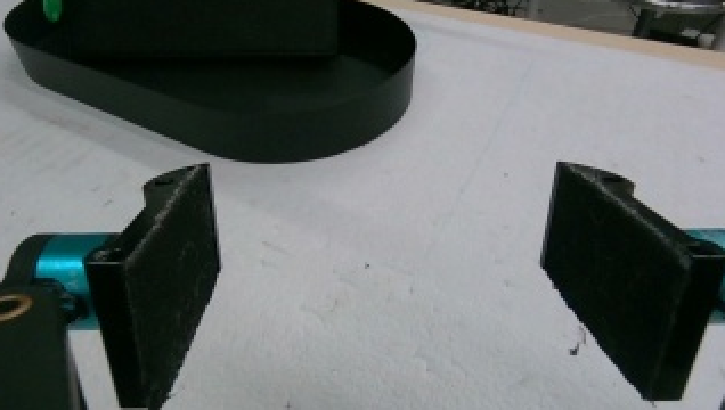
Depth reading at point 83,226?
21.9 centimeters
Q: distance between point 504,279 and point 83,226?
18.5 centimeters
Estimate the distance between the camera and point 199,17.
32.1 centimeters
what depth is point 208,274 at
10.8 centimeters
At what distance from the camera does point 117,244 appear?
7.8 centimeters
